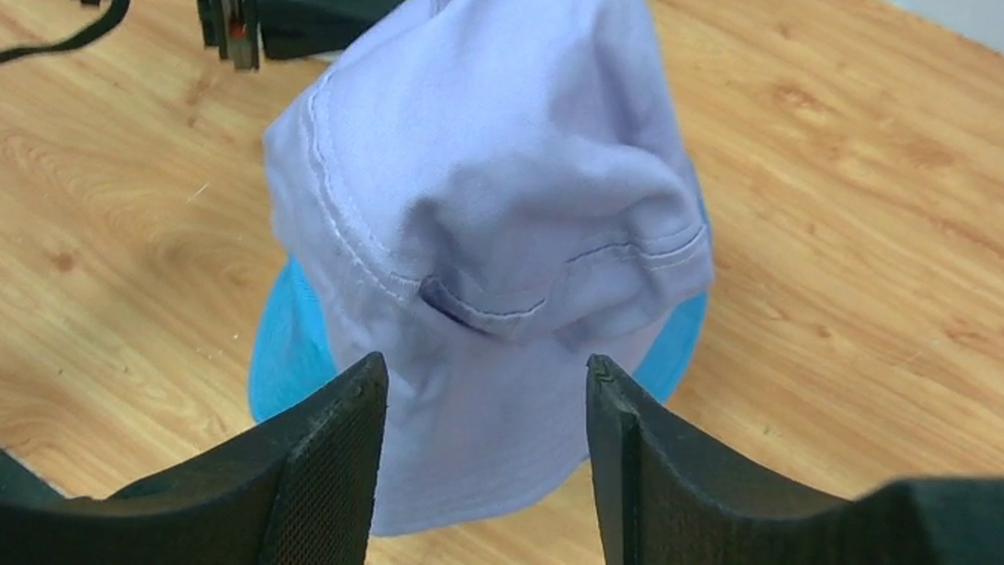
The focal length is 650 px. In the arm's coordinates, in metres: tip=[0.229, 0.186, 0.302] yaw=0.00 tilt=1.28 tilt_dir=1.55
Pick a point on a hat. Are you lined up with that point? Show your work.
Hat: pixel (490, 226)
Going straight down, the gripper lands at: (484, 498)
Error right in the picture ≈ 0.000 m
Error up in the picture ≈ 0.037 m
Picture right, in the arm's axes = (cos(yaw), sin(yaw)) = (cos(0.00), sin(0.00)) = (1.000, 0.000)
Picture up, in the arm's axes = (-sin(yaw), cos(yaw)) = (0.000, 1.000)
Move = error right * picture right + error up * picture up = 0.000 * (1.000, 0.000) + 0.037 * (0.000, 1.000) = (0.000, 0.037) m
Goal = tip + move = (0.229, 0.186) + (0.000, 0.037) = (0.229, 0.223) m
Length of the move = sqrt(0.000^2 + 0.037^2) = 0.037 m
Lined up (within 0.02 m)? 0.037 >= 0.02, so no
